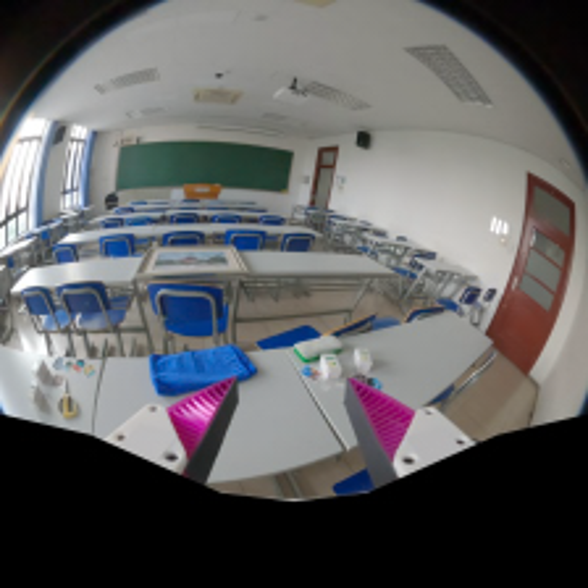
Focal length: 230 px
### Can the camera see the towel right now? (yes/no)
yes

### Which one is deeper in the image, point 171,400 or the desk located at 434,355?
the desk located at 434,355

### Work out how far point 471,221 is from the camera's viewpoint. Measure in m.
around 2.8 m

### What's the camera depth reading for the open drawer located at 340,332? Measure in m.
not in this picture

